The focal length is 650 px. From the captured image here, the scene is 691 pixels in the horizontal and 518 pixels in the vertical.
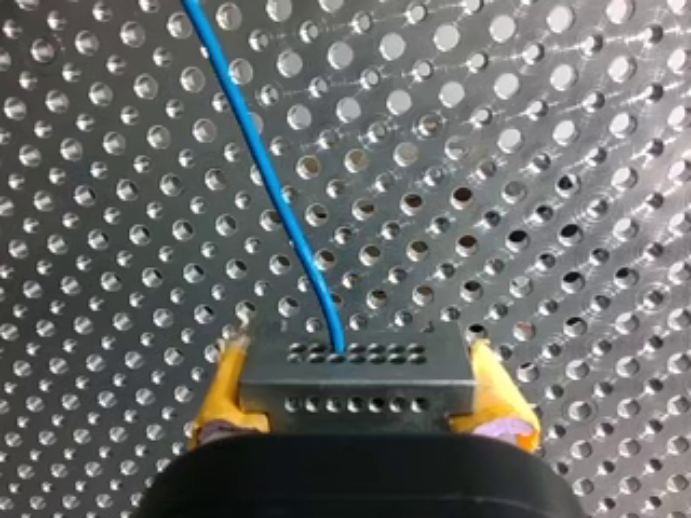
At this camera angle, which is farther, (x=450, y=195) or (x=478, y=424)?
(x=450, y=195)

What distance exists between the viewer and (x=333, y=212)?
0.270 metres

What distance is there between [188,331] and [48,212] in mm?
81

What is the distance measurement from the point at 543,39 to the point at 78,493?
1.021 feet

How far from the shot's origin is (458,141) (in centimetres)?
25.4

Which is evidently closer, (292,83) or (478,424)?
(478,424)

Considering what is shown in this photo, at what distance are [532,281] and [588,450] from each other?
0.284 feet

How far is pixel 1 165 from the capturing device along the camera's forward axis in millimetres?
285

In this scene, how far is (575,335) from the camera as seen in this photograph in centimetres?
27.3

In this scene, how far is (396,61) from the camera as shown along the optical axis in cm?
24.7

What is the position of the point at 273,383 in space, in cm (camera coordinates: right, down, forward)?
(-1.3, 2.2, 11.3)

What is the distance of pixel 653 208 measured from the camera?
9.87 inches

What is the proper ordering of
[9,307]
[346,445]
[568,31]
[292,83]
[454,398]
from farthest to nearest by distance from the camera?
[9,307], [292,83], [568,31], [454,398], [346,445]

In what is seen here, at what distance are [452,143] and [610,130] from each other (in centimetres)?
5.8

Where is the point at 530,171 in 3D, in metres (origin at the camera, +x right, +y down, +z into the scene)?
(0.071, -0.034, 0.253)

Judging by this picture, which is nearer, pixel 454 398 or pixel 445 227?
pixel 454 398

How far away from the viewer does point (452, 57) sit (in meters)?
0.243

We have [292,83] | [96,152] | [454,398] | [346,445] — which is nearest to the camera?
[346,445]

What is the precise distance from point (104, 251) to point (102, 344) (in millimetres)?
48

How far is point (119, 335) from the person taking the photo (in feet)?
1.001

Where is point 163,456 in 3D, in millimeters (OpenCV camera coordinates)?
(-92, 99, 325)

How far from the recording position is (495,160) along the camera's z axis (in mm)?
253

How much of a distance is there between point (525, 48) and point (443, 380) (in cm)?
16.7
